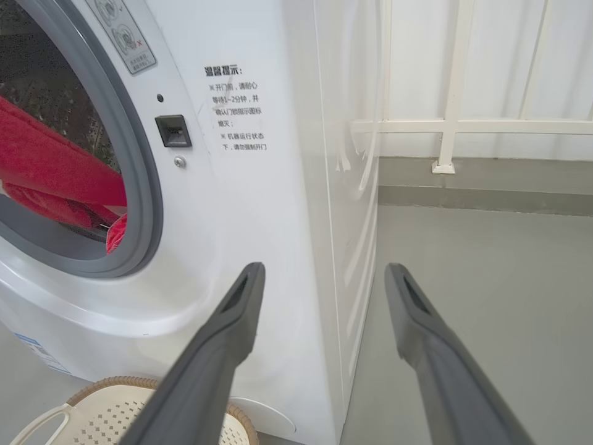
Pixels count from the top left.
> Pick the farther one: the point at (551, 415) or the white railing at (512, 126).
the white railing at (512, 126)
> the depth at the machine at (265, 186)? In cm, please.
~18.9 cm
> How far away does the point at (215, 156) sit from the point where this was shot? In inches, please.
~7.4 in
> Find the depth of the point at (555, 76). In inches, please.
~29.9 in
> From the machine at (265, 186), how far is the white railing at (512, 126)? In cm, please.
~91.4 cm
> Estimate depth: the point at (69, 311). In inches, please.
~16.0 in
